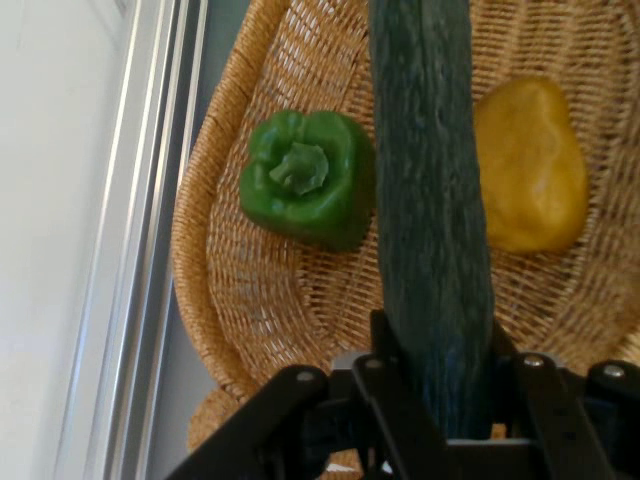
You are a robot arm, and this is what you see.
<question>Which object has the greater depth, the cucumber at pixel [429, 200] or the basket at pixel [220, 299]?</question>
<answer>basket</answer>
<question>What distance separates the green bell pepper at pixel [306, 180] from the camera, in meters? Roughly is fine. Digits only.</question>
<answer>0.32</answer>
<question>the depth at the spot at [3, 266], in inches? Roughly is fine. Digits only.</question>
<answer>20</answer>
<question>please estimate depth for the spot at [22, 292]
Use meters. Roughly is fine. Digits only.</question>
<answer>0.50</answer>
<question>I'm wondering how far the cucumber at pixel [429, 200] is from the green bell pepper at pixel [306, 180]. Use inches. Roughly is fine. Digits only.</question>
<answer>7</answer>
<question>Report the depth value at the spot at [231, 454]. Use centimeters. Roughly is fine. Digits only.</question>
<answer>10</answer>
